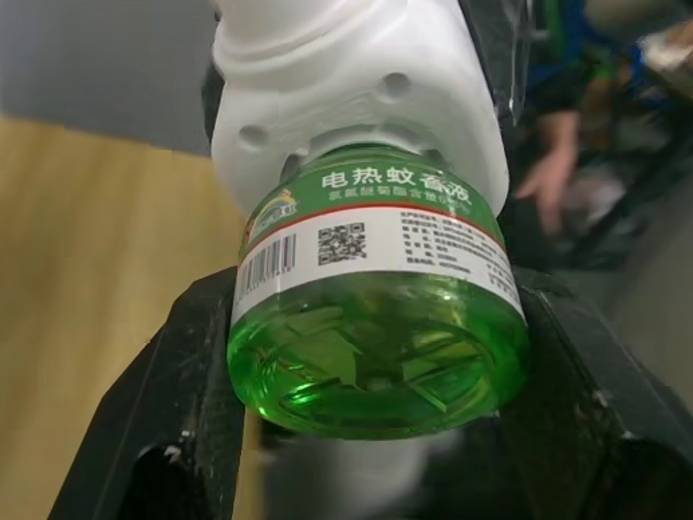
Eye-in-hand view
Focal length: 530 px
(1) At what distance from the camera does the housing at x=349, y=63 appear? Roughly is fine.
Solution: The housing at x=349, y=63 appears at a camera distance of 8 centimetres.
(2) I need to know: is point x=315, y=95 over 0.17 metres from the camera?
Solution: no
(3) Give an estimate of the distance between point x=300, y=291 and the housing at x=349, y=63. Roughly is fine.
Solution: The vector from point x=300, y=291 to the housing at x=349, y=63 has a length of 4 centimetres.
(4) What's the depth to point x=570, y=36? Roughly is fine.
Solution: Seen from the camera, point x=570, y=36 lies at a depth of 31 centimetres.
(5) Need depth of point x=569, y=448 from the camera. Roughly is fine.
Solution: Relative to the camera, point x=569, y=448 sits at a depth of 7 centimetres.
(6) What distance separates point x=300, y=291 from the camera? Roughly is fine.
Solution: The camera sees point x=300, y=291 at a depth of 6 centimetres.
